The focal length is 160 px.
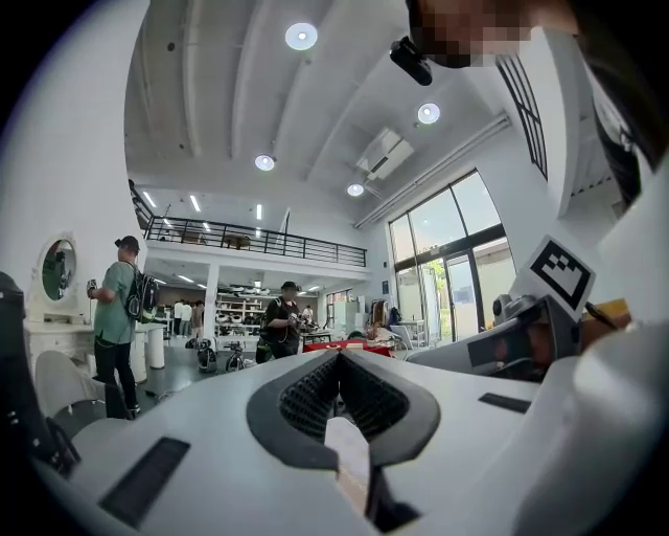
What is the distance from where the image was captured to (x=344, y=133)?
395.7 cm

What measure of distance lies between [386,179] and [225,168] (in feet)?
19.736

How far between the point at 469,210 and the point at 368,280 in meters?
4.112

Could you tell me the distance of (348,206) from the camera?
262.01 inches

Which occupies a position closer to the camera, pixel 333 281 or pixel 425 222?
pixel 425 222

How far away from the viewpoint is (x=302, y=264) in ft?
16.275

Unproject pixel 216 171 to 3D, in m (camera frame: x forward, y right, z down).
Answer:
(4.351, -4.377, -3.644)

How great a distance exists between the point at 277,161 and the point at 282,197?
132.1cm

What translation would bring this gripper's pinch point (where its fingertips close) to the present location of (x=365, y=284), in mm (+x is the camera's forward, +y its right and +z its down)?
(6265, 1121, 468)

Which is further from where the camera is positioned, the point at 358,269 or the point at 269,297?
the point at 358,269

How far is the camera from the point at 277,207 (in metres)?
6.215

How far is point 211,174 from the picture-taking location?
4.302 metres

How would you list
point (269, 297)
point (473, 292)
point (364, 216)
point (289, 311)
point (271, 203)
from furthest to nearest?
point (364, 216) > point (271, 203) > point (269, 297) > point (473, 292) > point (289, 311)

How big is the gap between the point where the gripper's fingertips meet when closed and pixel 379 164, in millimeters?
4765

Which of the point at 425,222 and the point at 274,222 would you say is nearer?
the point at 425,222

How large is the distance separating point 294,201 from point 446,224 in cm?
530.7

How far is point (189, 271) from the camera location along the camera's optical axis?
4451 millimetres

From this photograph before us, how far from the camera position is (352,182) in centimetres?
573.5

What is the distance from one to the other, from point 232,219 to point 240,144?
3591mm

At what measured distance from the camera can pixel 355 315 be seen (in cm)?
605.4

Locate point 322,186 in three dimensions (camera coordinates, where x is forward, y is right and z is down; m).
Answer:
(5.960, -0.613, -3.434)

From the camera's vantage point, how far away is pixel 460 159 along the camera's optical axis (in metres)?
3.189

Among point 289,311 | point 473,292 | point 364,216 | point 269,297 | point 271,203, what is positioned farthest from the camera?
point 364,216

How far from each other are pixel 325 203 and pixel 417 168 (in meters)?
3.674

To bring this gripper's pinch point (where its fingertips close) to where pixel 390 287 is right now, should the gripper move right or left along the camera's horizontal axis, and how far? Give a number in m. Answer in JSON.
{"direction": "right", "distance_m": 1.790}

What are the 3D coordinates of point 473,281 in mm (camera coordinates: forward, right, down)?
(3158, 3284, 233)

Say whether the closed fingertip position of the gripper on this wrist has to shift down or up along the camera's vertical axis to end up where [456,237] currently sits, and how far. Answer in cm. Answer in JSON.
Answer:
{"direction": "up", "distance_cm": 97.8}
